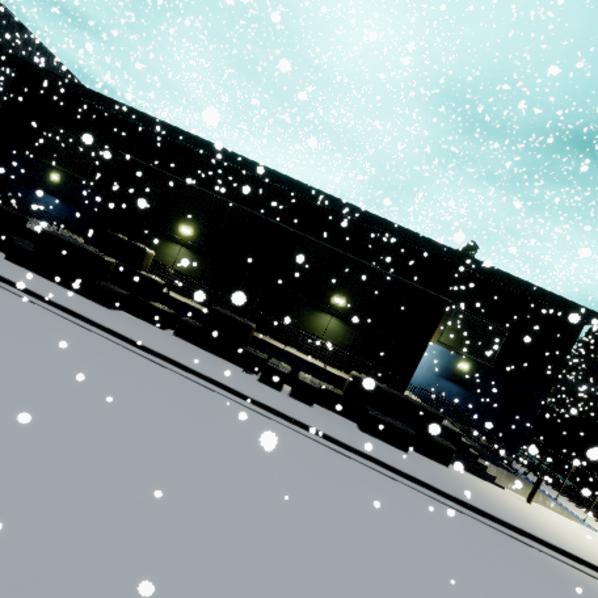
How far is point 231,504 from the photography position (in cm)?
678

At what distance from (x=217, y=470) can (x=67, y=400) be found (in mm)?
3186

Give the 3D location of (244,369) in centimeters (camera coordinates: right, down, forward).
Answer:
(-230, 298, 1713)

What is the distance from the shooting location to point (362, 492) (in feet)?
33.6

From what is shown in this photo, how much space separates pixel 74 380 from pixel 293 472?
209 inches

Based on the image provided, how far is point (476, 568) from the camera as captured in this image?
8923mm

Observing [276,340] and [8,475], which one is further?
[276,340]

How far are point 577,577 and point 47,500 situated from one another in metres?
13.8

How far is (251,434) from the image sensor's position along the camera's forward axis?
10.6 metres

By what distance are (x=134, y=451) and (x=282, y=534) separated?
114 inches

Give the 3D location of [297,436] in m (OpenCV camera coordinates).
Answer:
(-0.08, 4.18, 12.37)

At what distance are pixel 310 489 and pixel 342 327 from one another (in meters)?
11.5

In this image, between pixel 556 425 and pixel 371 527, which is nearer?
pixel 371 527

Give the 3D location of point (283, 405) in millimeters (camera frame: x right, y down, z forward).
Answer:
(-549, 3732, 14155)

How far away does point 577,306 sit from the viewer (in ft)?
87.0

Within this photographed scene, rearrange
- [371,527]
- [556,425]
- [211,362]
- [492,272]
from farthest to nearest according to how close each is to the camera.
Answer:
1. [556,425]
2. [492,272]
3. [211,362]
4. [371,527]

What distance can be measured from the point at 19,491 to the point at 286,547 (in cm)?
390

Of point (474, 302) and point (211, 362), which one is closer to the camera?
point (211, 362)

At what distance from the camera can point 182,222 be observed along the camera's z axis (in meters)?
20.3

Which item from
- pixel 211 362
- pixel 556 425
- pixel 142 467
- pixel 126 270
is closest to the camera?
pixel 142 467

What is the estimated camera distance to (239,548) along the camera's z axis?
5.69 meters

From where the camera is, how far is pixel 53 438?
20.4 ft

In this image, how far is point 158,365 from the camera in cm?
1294
